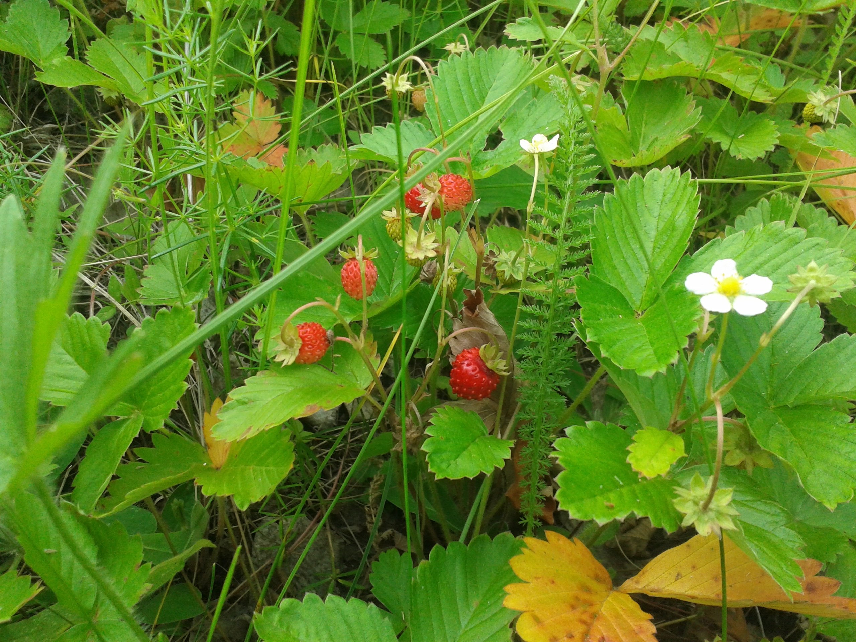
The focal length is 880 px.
As far as I can tell, point 21,108 is 0.331 m from the camera.
The camera sees the wilting leaf with brown tip at pixel 747,24 at a depth of 0.334 m.
The serrated green leaf at pixel 705,64 lies at roughly 0.273 m from the camera.
Along the camera's viewing axis, point 84,123 is 0.326 m out.
As the crow flies, the yellow autumn leaf at pixel 254,129 to the white strawberry flower at pixel 729,289 is 0.194 m.
In camera coordinates, the white strawberry flower at pixel 729,289 has a depth of 0.175 m.
The distance from the camera to point 845,389 is 0.200 m.
